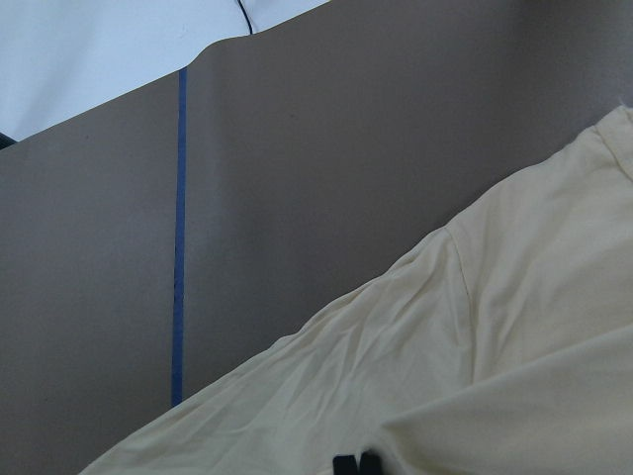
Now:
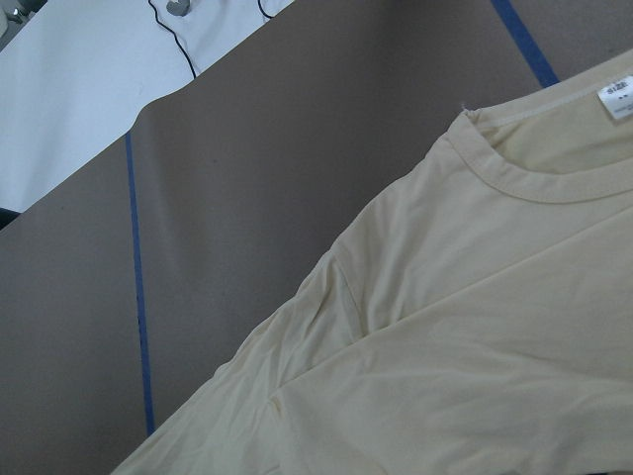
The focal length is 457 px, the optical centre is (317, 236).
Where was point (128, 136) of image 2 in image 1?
[183, 72]
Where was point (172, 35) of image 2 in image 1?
out of view
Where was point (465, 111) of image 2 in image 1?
[623, 106]
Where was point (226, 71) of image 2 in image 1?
[318, 23]
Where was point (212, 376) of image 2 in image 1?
[269, 347]
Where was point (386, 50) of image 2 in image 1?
[523, 32]
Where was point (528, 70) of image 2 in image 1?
out of view
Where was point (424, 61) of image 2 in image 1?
[569, 50]
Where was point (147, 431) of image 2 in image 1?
[173, 400]
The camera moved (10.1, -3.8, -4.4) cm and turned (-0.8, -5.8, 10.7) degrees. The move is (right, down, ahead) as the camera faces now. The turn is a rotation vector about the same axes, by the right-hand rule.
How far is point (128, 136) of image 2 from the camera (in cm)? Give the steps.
Same point in image 1: (183, 72)
Lens distortion: small
Corrected for the turn = (183, 72) rotated by (0.8, 5.8, -10.7) degrees = (203, 92)
Parallax in x = 203 - 128 = 75 px
Pixels from centre = 203 - 317 = -114 px
Depth = (focal length · move right - pixels from centre · move ahead) / parallax = (457 · 10.1 - (-114) · (-4.4)) / 75 = (4615.7 - 501.6) / 75 = 4114.1 / 75 = 54.9 cm
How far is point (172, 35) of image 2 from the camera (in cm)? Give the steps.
Same point in image 1: out of view, so can't triangulate
Estimated depth ≈ 73.4 cm
